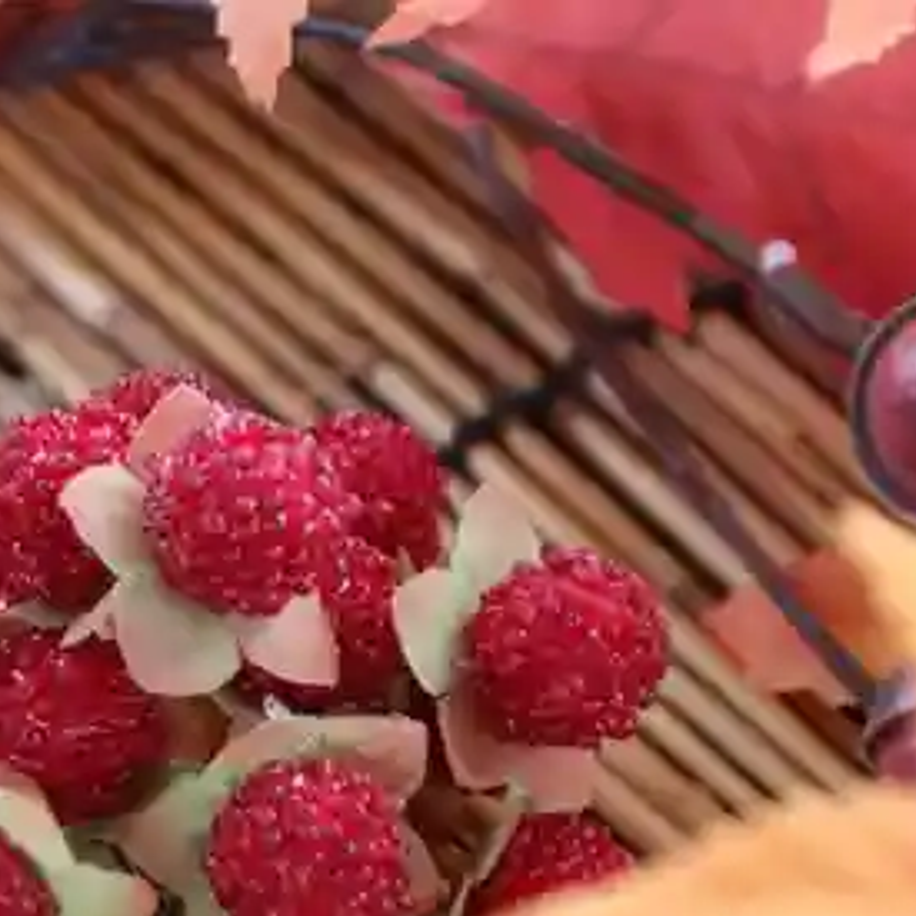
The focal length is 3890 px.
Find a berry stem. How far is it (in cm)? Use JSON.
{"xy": [474, 881], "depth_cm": 27.0}
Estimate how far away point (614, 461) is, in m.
0.32
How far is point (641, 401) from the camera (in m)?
0.31
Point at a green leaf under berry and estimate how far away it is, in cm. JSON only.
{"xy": [338, 741], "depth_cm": 26.2}
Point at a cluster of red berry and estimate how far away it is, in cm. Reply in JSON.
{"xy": [208, 684], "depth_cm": 26.0}
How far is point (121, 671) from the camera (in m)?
0.26
